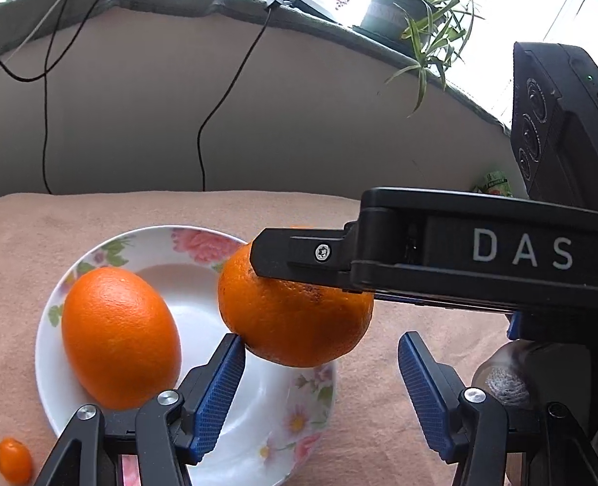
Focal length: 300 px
In this picture, how far from the camera is the point at x=214, y=12?
Answer: 26.3 cm
Say how far the point at x=230, y=463 is from the point at x=360, y=72.
Answer: 46.8 cm
How much distance lies between the point at x=277, y=407 and the point at x=214, y=12, point to point?
Answer: 39.0 cm
Find out if the point at x=465, y=408 is farther than 3 cm from the camera
Answer: yes
How far off is the point at x=230, y=463 from whoever took this picture?
Answer: 12.1 cm
Estimate the distance from the camera to the point at x=360, y=72.
Answer: 38.4 cm
